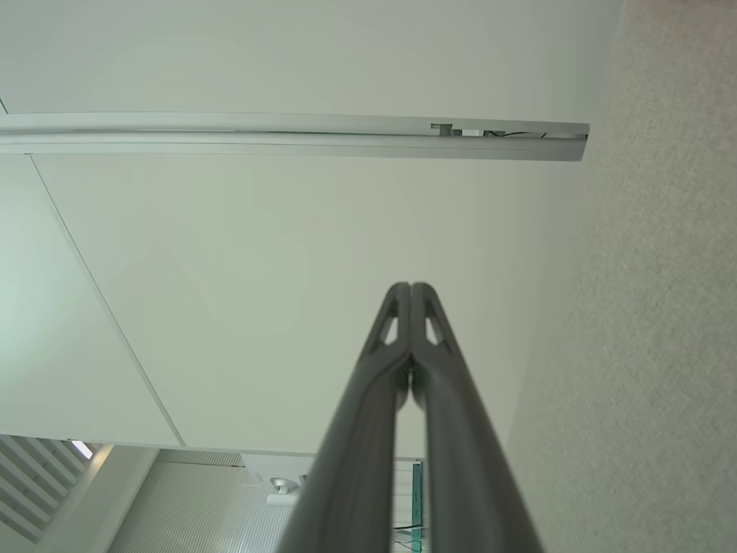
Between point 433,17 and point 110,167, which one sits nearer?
point 433,17

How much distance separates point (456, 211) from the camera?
0.73m

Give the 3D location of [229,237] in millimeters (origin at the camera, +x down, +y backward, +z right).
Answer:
(-82, -836, -282)

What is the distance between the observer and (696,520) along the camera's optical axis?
0.17m

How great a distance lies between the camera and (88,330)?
104.3 centimetres

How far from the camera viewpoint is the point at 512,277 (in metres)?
0.79

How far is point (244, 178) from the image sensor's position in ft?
2.48

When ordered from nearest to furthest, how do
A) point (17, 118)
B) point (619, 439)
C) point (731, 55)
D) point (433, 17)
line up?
point (731, 55) < point (619, 439) < point (433, 17) < point (17, 118)

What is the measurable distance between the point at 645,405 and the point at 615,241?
11.6 cm

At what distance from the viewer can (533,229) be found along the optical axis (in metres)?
0.72

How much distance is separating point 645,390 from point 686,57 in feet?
0.64

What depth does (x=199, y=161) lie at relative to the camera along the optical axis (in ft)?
2.45

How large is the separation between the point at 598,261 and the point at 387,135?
1.552 ft

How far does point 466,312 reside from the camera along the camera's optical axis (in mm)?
865

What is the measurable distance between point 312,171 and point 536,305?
1.774 feet

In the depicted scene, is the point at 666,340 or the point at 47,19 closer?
the point at 666,340

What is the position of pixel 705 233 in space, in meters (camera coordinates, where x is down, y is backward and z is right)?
(-0.021, -0.173, 0.168)

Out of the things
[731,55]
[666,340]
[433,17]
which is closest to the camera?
[731,55]

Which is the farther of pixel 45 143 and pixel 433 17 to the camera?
pixel 45 143

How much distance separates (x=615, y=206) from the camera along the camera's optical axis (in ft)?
0.89

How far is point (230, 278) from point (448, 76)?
610 mm

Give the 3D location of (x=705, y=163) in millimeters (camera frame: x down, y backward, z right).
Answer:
(-57, -174, 170)

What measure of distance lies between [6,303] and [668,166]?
1340mm
